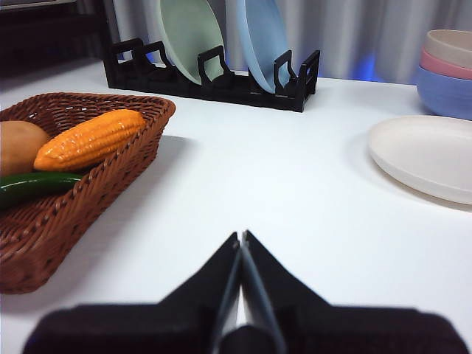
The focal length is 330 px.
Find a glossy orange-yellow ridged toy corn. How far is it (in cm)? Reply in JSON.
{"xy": [90, 139], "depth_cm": 33.2}
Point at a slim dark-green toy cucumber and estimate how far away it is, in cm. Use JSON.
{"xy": [33, 184], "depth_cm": 29.8}
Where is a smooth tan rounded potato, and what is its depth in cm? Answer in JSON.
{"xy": [18, 147], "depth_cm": 30.4}
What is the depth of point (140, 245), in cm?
28.0
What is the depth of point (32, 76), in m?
0.736
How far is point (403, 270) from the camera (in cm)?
25.5
